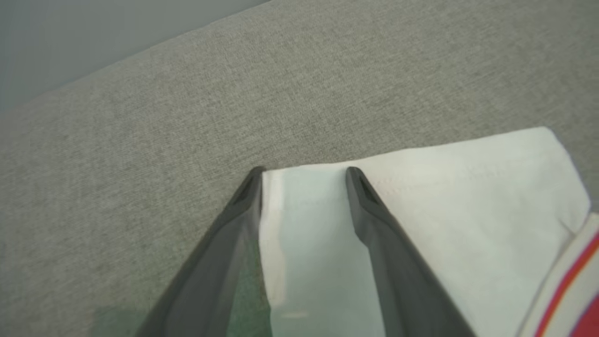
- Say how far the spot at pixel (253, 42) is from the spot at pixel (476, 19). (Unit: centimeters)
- About 12.6 cm.
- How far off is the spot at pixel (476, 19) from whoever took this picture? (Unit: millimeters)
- Estimated at 124 mm.
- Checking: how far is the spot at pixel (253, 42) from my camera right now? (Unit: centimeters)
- 12.5 cm.
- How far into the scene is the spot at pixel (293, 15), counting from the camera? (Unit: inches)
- 5.1 in or so.
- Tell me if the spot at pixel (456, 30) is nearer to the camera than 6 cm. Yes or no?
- No.
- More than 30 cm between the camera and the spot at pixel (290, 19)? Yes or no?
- No.
